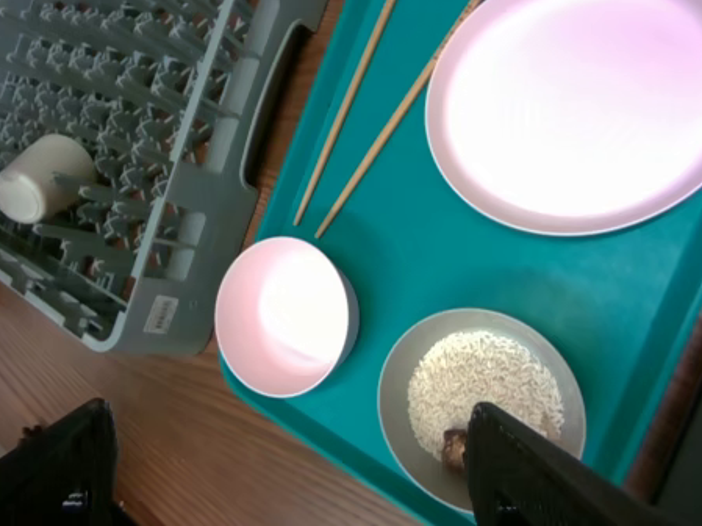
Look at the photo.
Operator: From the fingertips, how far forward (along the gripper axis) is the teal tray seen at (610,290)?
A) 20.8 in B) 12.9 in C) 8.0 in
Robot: C
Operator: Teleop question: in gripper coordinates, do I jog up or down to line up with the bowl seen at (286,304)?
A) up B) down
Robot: B
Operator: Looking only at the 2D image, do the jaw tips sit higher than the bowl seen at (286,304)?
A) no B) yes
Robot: A
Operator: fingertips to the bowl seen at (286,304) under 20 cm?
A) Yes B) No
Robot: B
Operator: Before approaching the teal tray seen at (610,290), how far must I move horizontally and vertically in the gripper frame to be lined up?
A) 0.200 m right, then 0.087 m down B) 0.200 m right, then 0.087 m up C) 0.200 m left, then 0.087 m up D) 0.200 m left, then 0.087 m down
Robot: A
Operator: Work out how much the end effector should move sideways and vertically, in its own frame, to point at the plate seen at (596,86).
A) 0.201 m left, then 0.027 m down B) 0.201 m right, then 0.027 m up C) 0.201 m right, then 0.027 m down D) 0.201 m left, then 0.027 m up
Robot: B
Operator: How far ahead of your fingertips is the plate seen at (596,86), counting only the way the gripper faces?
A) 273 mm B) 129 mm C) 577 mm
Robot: A
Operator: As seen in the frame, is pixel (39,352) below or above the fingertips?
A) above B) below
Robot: A
